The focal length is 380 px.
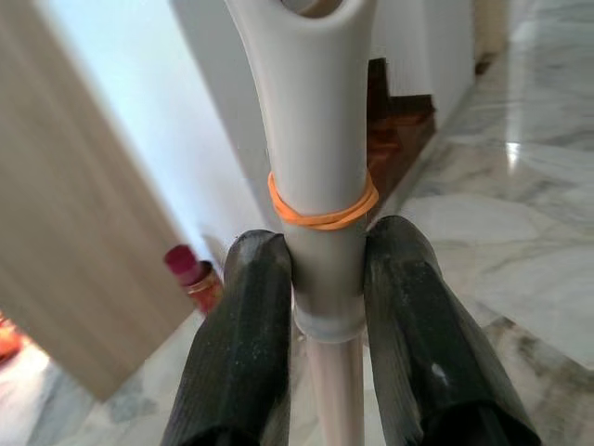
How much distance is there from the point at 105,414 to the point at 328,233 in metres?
1.26

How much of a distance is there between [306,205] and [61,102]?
1.02 meters

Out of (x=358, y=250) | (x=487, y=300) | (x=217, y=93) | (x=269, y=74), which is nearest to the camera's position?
(x=269, y=74)

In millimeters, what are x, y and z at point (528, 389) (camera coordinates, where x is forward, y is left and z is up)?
(810, -490, -358)

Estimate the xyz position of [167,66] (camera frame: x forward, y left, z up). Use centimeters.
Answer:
(73.7, 26.1, 30.7)

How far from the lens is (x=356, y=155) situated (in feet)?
0.25

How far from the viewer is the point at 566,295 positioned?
36.17 inches

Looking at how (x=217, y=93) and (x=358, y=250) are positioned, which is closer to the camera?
(x=358, y=250)

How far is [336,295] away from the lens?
0.10 m

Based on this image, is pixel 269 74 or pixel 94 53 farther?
pixel 94 53

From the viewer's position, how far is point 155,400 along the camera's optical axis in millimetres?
1058

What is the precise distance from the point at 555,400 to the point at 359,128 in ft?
3.18

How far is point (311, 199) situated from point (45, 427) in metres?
1.41

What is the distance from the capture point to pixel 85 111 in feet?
3.03

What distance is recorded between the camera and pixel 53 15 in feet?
2.71

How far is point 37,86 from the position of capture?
2.773 ft

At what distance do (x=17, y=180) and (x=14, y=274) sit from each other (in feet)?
0.71

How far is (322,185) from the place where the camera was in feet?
0.24

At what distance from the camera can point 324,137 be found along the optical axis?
0.07 m

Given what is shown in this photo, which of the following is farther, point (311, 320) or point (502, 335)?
point (502, 335)

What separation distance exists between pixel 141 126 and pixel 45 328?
55.7cm

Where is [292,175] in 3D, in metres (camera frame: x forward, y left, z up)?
(0.075, 0.002, 0.010)

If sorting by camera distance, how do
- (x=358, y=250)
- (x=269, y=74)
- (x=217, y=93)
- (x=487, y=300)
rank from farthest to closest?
(x=487, y=300)
(x=217, y=93)
(x=358, y=250)
(x=269, y=74)
